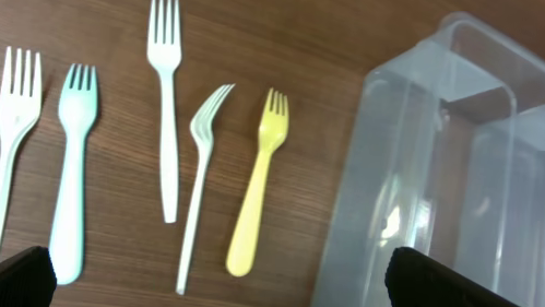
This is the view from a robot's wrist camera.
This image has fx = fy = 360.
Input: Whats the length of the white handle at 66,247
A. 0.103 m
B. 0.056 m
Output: A.
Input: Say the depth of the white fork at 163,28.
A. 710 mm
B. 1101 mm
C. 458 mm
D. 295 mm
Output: D.
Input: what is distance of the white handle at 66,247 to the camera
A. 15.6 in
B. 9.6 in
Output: B.
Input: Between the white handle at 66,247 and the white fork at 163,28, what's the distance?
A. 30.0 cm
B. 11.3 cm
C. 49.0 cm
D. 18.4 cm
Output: D.
